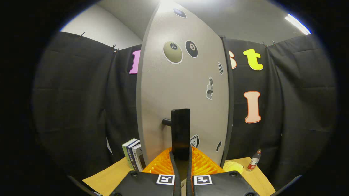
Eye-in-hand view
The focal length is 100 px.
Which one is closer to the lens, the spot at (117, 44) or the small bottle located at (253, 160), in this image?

the small bottle located at (253, 160)

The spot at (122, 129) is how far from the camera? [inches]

35.2 inches

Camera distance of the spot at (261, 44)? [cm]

66.7 centimetres

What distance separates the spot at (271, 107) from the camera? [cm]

60.7 centimetres

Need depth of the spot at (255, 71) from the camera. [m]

0.686 metres

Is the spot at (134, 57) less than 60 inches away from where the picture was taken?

yes

